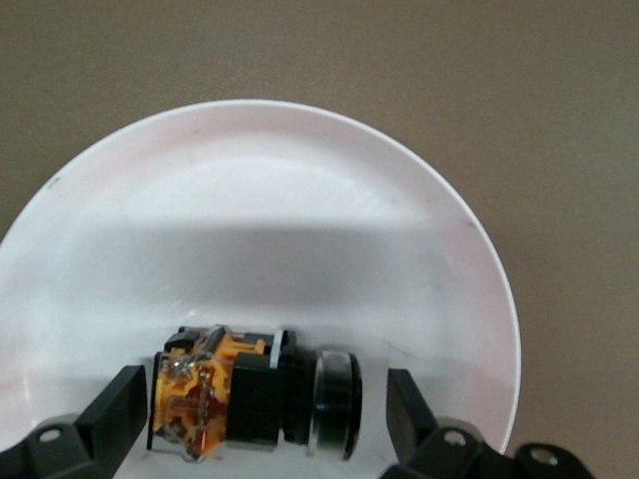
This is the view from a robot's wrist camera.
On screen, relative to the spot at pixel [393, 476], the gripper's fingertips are higher.
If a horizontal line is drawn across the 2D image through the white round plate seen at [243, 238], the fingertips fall below it.
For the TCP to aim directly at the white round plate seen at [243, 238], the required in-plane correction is 0.9 centimeters to the left and 5.7 centimeters up.
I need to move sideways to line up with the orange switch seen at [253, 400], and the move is 0.3 centimeters to the left.
